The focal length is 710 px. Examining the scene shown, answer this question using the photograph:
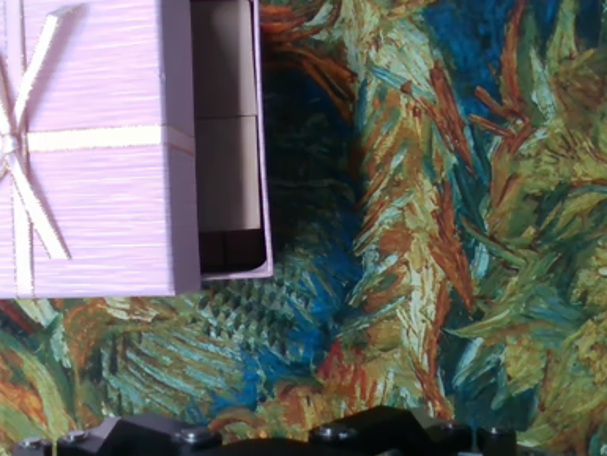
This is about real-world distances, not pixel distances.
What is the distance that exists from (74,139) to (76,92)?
0.022 metres

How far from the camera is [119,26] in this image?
1.059 feet

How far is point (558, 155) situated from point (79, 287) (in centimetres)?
28.9

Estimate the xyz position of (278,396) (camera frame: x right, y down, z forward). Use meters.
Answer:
(-0.015, 0.101, 0.429)

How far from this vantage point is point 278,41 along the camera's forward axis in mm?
424

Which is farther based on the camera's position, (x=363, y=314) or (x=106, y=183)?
(x=363, y=314)

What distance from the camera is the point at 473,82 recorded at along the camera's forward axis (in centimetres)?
43.4

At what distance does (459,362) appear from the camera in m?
0.435

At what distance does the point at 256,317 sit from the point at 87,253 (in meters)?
0.127

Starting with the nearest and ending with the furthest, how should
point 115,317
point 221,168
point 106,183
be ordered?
1. point 106,183
2. point 221,168
3. point 115,317

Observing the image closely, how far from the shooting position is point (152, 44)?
320 millimetres

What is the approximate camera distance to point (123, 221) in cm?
32.7

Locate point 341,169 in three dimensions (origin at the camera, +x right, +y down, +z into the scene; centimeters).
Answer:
(2.3, -3.5, 42.8)

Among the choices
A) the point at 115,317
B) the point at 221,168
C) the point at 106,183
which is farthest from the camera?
the point at 115,317

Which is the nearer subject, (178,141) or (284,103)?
(178,141)

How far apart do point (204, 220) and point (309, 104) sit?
0.358ft

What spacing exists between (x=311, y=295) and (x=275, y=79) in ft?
0.431

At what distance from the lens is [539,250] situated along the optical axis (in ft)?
1.434

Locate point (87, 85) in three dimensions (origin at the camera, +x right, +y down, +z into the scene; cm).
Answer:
(-10.0, -6.6, 32.7)

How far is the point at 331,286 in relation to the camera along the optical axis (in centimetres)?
42.9

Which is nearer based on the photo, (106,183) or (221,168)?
(106,183)

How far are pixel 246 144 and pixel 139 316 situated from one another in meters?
0.135

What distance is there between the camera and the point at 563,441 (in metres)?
0.439
